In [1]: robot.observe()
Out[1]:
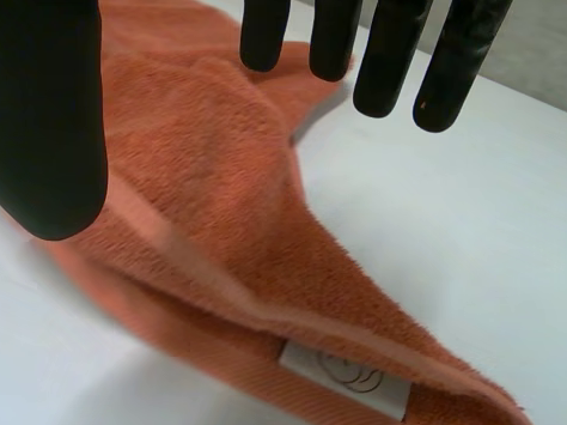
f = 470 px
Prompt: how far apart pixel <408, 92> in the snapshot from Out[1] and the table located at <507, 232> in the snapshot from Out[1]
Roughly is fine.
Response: 211 mm or so.

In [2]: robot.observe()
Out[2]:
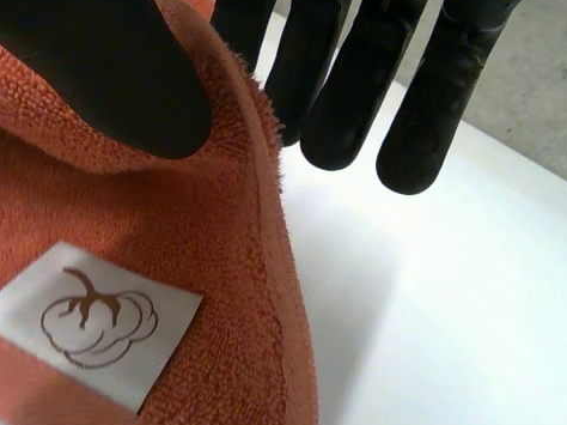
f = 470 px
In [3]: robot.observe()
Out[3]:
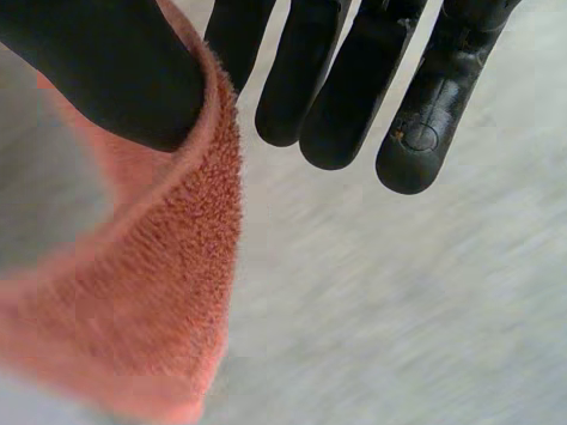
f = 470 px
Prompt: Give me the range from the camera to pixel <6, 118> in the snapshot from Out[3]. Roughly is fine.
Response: That's 583 mm.

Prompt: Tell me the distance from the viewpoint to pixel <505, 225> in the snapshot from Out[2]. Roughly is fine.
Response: That's 448 mm.

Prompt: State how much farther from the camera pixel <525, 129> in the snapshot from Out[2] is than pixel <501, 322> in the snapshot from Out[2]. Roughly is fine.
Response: The gap is 241 mm.

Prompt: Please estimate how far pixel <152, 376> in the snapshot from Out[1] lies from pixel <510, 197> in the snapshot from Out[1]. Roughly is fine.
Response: My estimate is 361 mm.

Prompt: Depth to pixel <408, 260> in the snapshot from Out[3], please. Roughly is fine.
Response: That's 589 mm.

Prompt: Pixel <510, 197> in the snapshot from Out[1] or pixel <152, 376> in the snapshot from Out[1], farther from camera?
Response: Probably pixel <510, 197> in the snapshot from Out[1].

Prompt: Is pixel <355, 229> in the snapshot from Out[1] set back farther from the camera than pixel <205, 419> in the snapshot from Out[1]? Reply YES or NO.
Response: YES

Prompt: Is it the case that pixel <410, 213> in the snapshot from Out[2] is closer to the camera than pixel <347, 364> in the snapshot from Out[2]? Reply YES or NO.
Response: NO

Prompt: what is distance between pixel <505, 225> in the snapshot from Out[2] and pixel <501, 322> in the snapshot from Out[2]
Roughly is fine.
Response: I'd say 135 mm.

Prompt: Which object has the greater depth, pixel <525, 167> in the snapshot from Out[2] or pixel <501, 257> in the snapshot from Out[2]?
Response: It would be pixel <525, 167> in the snapshot from Out[2].

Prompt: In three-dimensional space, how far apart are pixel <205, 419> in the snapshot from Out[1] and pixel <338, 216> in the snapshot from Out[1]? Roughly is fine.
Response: approx 191 mm

